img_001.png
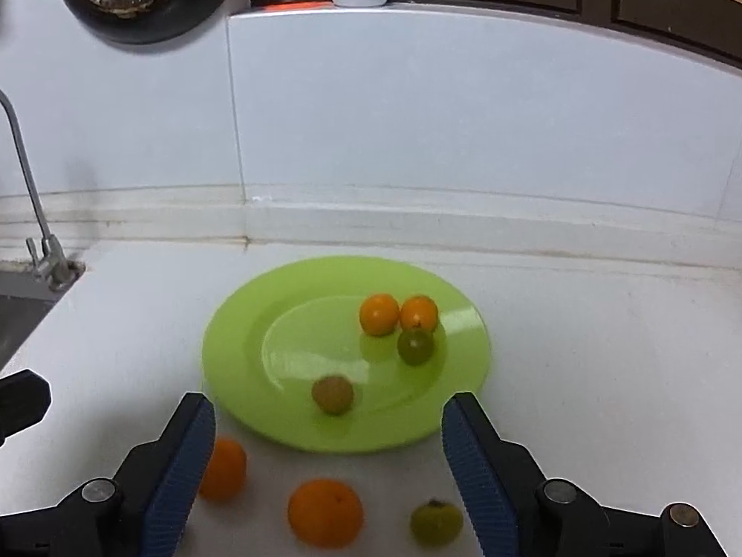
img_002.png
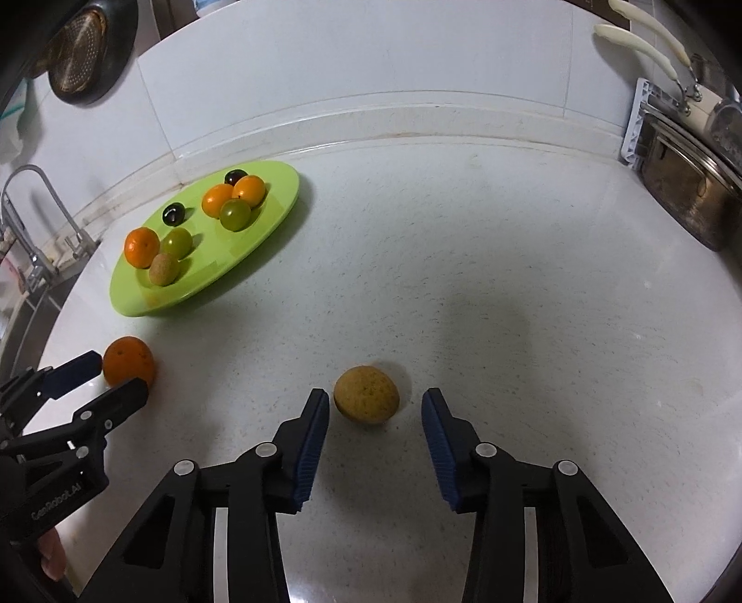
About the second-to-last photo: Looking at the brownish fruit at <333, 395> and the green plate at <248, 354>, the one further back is the green plate.
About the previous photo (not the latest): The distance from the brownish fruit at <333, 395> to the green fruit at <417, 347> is 7.6 cm.
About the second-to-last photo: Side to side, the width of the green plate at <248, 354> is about 21.4 cm.
